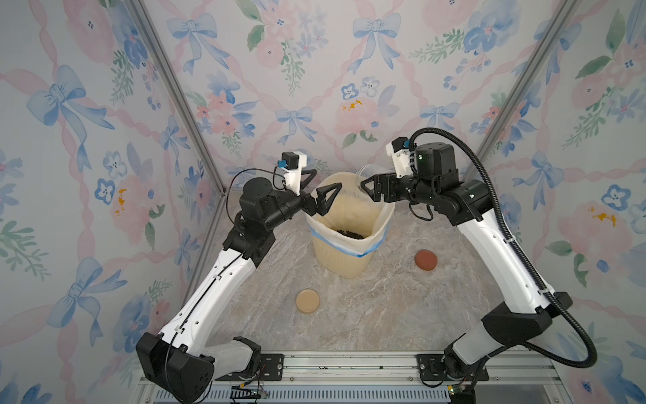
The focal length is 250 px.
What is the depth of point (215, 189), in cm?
122.8
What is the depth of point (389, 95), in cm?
91.9
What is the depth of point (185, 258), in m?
0.966
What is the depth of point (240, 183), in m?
1.253
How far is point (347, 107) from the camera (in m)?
0.961
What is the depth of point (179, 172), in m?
0.932
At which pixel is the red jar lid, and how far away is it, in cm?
(427, 260), 97.8 cm
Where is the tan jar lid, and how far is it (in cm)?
(308, 301), 87.3 cm
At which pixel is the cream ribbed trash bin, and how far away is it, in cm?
(344, 265), 97.0 cm
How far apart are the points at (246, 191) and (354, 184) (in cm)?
32.1
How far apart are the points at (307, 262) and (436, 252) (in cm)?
52.1
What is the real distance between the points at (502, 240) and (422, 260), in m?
0.569
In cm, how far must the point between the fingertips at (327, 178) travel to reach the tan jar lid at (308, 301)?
46.4
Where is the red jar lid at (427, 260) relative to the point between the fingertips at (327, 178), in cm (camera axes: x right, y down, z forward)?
38.8, 26.9, 34.1
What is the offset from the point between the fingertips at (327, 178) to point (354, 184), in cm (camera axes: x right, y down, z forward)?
7.6, 0.9, 6.8
